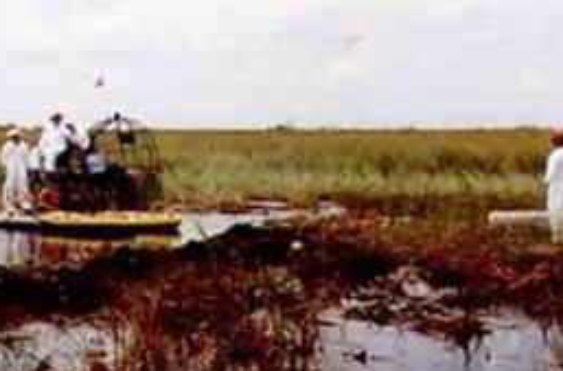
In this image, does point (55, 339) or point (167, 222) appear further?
point (167, 222)

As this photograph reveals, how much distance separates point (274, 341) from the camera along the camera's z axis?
41.9ft

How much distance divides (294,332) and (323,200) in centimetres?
1865

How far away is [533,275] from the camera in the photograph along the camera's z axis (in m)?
16.4

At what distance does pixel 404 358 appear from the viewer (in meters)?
12.9

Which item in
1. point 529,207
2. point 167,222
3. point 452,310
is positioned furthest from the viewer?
point 529,207

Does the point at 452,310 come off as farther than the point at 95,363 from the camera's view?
Yes

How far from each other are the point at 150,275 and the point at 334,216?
9.58m

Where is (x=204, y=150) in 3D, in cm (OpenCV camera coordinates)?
(-211, -96, 4316)

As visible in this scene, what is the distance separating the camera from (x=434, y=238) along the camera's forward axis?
20534 millimetres

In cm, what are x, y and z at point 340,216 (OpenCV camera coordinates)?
(98, 51, 2590)

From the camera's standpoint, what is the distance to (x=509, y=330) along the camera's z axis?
1431 cm

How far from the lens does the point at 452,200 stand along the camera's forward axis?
27434 millimetres

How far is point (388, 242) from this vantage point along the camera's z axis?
805 inches

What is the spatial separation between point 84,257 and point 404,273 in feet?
12.9

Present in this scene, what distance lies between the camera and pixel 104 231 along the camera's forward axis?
72.0 feet

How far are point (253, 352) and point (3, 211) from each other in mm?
14203

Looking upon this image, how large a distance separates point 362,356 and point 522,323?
2.47 meters

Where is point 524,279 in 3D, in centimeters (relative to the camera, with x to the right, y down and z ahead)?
(253, 98, 1631)

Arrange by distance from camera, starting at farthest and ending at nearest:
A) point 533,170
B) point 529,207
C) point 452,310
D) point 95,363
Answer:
point 533,170, point 529,207, point 452,310, point 95,363

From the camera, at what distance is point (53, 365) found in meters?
12.1

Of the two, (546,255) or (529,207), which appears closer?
(546,255)

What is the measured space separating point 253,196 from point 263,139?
25218mm
